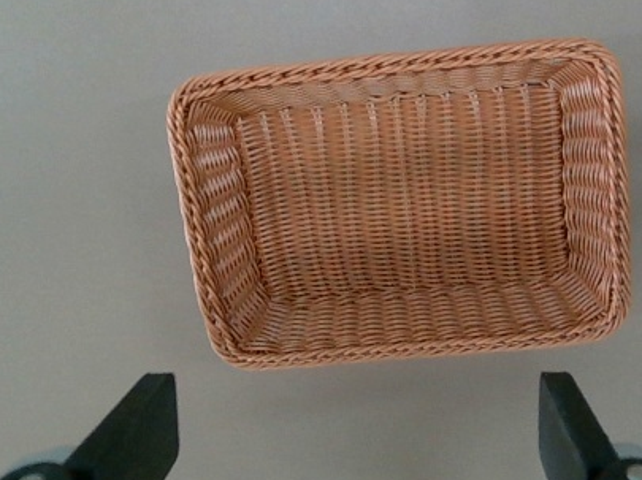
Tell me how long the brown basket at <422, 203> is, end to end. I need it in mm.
337
